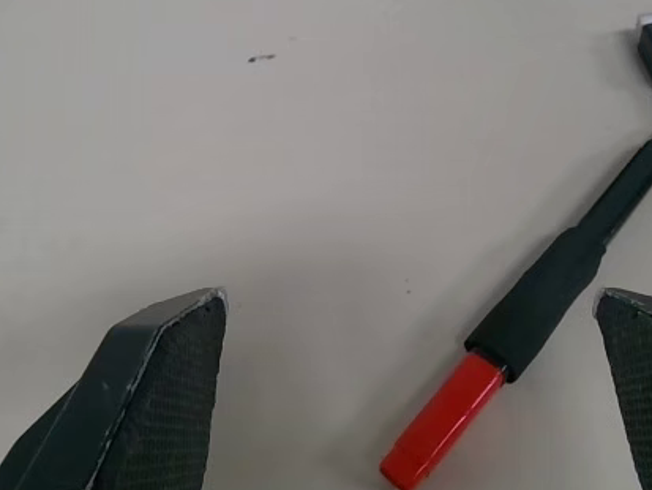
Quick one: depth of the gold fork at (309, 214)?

I don't see a gold fork.

Which sits further from the lens, pixel (406, 253) or pixel (37, 462)?

pixel (406, 253)

How far back from the lens is the black marker at (567, 286)?

6 inches

Can you tell how far pixel (272, 60) is from the camera?

9 inches

